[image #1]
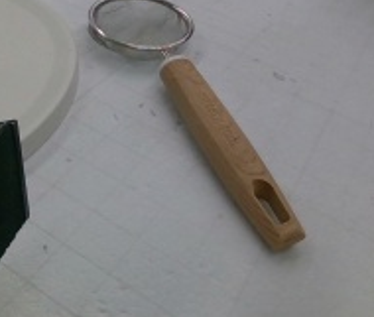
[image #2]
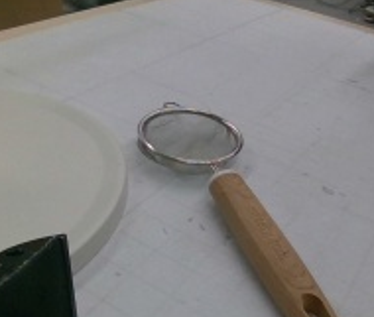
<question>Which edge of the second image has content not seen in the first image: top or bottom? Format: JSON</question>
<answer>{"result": "top"}</answer>
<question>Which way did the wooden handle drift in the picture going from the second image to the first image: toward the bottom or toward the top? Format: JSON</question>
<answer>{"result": "toward the top"}</answer>
